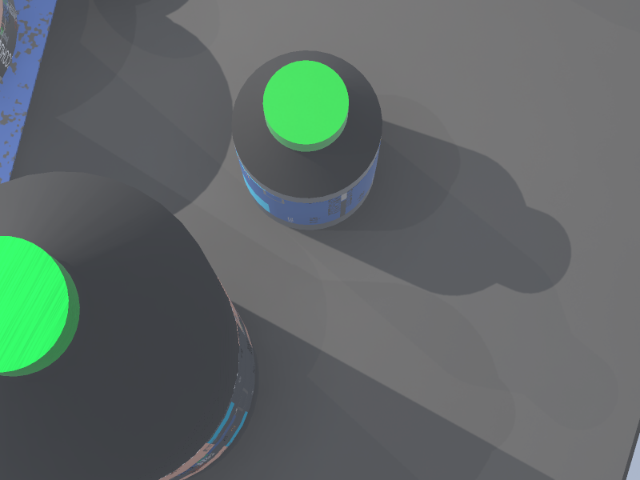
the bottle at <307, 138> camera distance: 0.548 m.
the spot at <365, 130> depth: 0.575 m.
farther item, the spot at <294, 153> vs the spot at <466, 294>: The spot at <466, 294>.
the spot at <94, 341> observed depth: 0.372 m.
